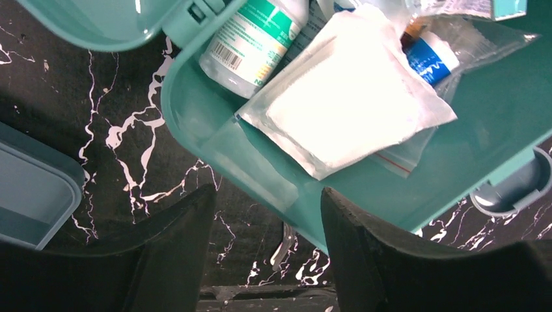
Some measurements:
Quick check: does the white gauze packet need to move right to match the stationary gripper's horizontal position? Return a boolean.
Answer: False
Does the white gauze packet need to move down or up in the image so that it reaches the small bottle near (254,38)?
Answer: Up
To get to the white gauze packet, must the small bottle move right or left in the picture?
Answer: Right
